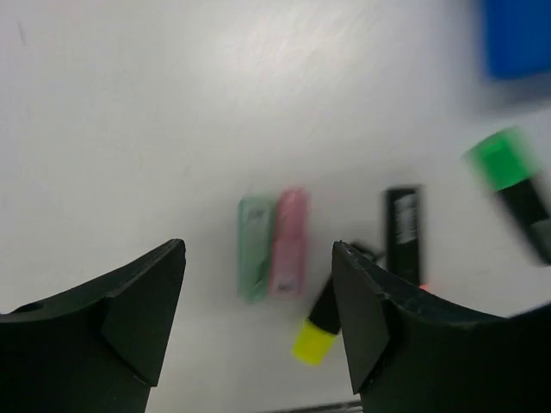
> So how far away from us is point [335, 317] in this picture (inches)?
about 9.8 in
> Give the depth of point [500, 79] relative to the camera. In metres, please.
about 0.206 m
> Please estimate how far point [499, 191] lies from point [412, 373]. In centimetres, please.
about 21.2 cm
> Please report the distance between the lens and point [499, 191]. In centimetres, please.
about 22.6 cm
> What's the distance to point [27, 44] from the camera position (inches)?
about 8.9 in
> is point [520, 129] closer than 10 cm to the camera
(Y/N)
N
